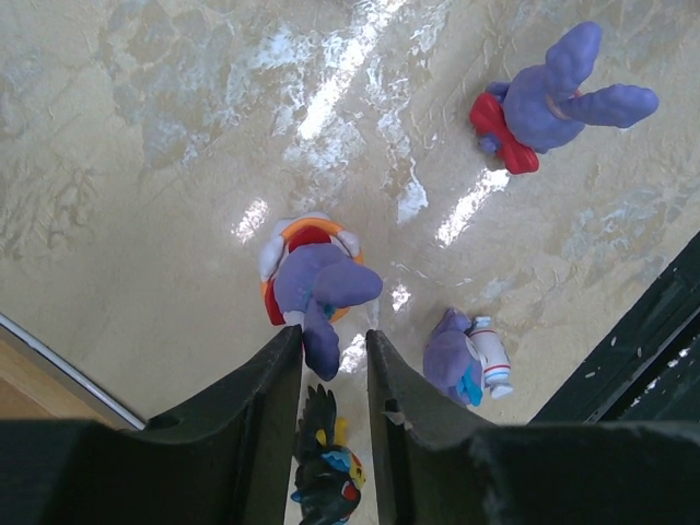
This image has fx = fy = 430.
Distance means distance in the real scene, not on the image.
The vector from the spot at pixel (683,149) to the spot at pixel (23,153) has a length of 351 mm.
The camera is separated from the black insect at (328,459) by 218 mm.
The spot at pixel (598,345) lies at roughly 255 mm from the camera.
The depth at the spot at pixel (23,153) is 227 mm.
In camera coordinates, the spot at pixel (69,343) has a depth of 254 mm.
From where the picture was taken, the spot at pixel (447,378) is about 179 mm away.
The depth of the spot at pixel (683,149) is 222 mm.
